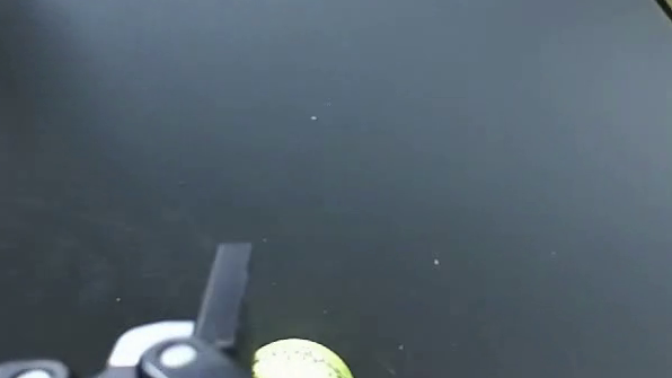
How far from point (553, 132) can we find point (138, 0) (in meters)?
0.279

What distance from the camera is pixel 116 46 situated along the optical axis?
53.3 cm

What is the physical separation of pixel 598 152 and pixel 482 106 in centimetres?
7.9

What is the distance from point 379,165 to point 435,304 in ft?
0.317

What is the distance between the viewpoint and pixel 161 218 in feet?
1.766

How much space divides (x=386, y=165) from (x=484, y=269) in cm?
9.2

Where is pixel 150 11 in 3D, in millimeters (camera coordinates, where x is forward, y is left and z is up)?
(532, 120, 114)

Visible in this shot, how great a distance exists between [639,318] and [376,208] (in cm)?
18.3

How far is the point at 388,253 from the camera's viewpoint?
534 mm

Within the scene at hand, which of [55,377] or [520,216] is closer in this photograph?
[55,377]

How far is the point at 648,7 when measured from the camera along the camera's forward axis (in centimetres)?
52.1

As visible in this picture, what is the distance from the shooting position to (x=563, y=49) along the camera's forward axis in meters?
0.524

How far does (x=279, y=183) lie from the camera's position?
53.5 cm

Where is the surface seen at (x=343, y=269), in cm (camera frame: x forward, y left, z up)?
(53.6, -0.5, -5.2)

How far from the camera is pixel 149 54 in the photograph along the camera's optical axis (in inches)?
20.98

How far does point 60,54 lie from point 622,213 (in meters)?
0.376

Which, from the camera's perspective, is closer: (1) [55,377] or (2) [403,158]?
(1) [55,377]

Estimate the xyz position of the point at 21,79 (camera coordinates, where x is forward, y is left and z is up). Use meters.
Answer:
(0.536, 0.204, 0.071)

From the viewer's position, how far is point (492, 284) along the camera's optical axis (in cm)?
53.3

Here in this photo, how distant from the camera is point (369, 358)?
1.768 feet
